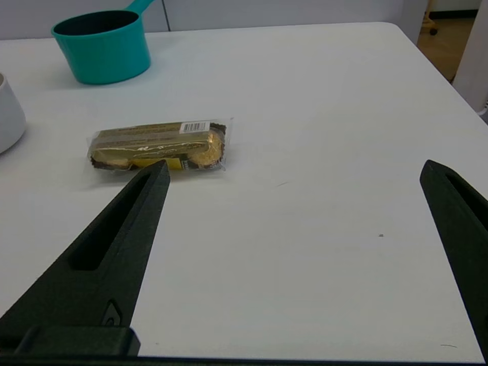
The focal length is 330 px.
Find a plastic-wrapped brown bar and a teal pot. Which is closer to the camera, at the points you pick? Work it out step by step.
Plastic-wrapped brown bar: pixel (159, 145), depth ≈ 27.8 cm
Teal pot: pixel (102, 46), depth ≈ 40.6 cm
Compare the depths: 27.8 < 40.6
Closer to the camera: plastic-wrapped brown bar
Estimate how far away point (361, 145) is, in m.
0.31
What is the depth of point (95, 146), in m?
0.28
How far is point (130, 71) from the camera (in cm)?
44.5
